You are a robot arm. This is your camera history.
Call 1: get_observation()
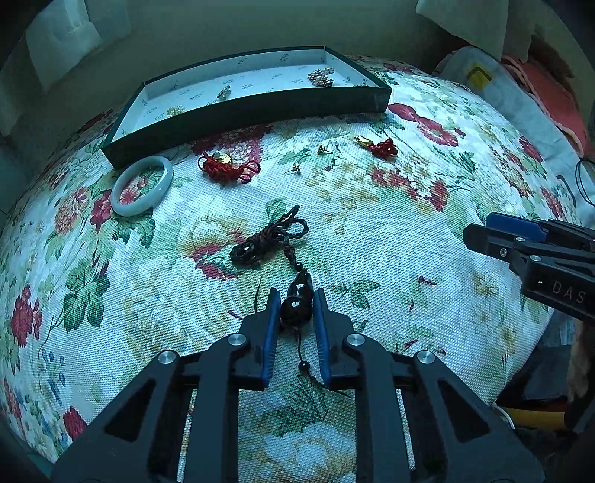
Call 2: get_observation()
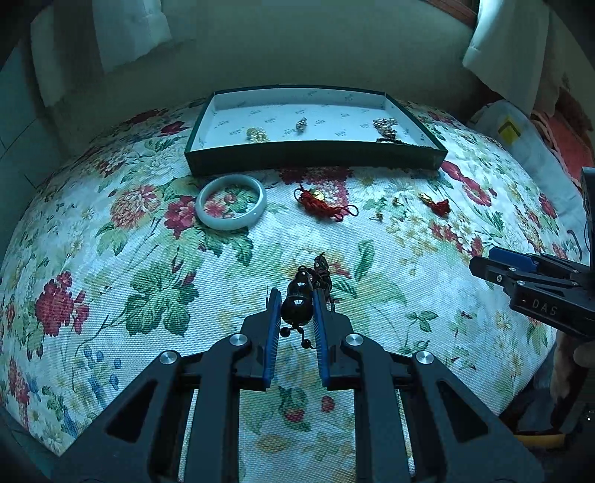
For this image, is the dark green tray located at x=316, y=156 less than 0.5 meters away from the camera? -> yes
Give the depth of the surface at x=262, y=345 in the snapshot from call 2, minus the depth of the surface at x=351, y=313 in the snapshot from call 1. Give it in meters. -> -0.053 meters
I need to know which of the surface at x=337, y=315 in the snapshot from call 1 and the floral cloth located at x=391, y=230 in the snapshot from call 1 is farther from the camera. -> the floral cloth located at x=391, y=230 in the snapshot from call 1
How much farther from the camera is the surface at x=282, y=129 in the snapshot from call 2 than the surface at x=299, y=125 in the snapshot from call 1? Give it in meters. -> 0.085 meters
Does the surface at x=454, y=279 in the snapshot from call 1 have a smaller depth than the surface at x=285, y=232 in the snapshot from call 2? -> yes
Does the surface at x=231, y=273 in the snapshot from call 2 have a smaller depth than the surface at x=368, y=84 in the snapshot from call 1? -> yes
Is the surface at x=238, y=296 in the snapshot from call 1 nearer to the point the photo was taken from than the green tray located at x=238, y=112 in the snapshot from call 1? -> yes
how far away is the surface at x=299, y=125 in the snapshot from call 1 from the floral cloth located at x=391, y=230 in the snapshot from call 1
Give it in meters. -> 0.143 meters
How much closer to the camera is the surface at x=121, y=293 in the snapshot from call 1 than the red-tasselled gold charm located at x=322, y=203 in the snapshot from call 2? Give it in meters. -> 0.079 meters
